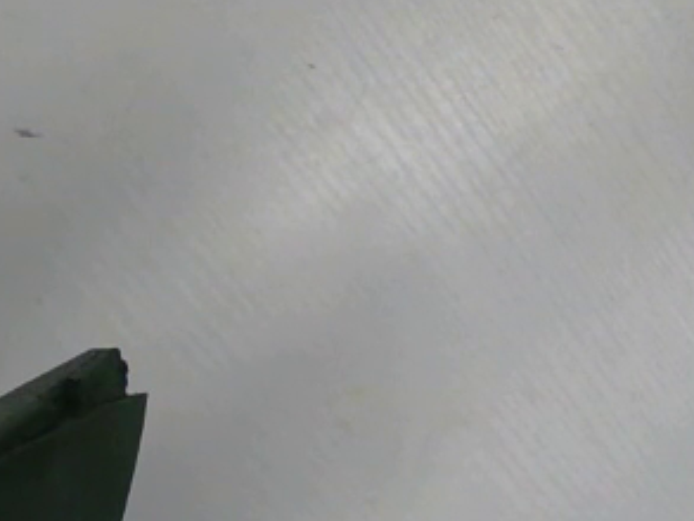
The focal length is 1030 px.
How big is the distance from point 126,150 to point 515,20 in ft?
0.430

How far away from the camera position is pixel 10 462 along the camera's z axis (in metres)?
0.109

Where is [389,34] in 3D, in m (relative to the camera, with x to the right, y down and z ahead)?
(0.014, -0.073, 0.331)

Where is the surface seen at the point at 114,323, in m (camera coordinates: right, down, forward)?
(-0.071, 0.019, 0.330)

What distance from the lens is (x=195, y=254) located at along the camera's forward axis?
330 mm

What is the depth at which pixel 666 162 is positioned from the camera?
13.48 inches

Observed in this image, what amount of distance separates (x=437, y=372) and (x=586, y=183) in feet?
0.265

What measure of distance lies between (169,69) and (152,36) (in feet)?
0.037

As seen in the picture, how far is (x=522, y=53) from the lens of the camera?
335 mm

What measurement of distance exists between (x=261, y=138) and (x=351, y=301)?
6.0 centimetres

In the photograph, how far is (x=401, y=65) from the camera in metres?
0.332

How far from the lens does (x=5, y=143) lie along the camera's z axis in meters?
0.323

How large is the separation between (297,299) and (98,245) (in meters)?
0.063

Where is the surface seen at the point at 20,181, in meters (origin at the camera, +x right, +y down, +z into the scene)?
(-0.098, -0.024, 0.324)

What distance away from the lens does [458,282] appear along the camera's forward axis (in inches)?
13.35

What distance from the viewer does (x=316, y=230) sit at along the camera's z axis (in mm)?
333

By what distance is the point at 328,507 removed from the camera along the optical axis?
34.1cm
